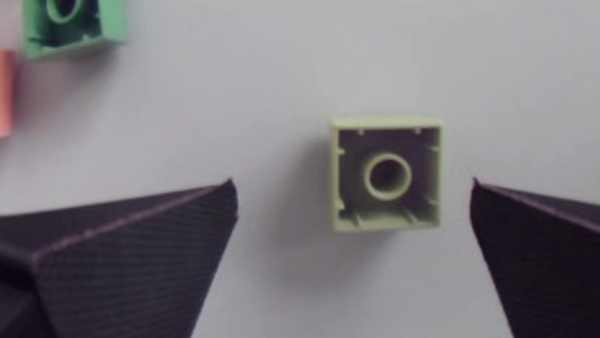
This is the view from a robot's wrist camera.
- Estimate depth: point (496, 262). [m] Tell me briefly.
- About 0.089 m.
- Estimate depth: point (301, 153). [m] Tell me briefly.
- About 0.138 m.
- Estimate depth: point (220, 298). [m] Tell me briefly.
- About 0.150 m.
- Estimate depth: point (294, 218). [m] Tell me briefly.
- About 0.143 m.
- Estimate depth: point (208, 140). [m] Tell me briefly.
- About 0.137 m.
